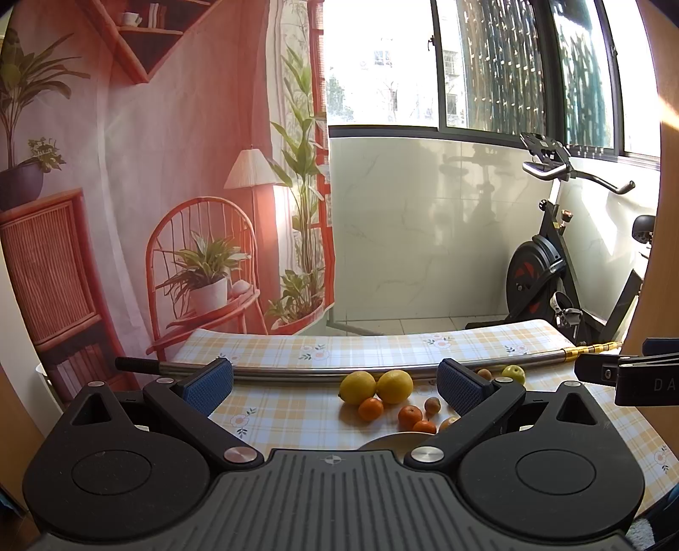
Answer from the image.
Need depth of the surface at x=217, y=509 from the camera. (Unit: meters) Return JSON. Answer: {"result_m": 0.043}
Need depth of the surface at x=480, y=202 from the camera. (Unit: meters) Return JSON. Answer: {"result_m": 1.517}
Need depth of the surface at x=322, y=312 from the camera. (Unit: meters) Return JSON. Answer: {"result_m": 1.448}
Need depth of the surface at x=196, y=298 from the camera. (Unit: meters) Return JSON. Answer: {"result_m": 0.851}
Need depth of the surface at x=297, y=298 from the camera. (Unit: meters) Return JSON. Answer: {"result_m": 1.288}
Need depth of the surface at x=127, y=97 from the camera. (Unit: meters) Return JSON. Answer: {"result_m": 0.528}
